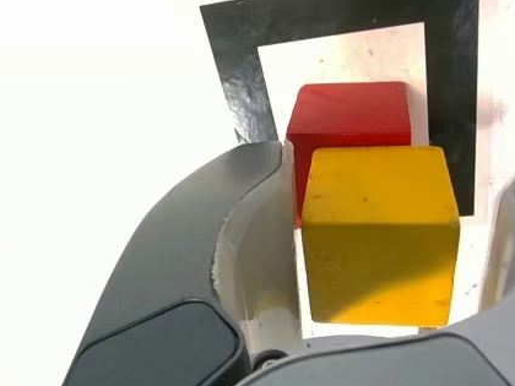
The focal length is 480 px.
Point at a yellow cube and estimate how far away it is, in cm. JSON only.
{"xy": [380, 235], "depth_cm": 11.5}
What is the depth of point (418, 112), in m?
0.19
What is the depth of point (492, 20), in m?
0.16
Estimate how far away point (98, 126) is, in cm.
21.2
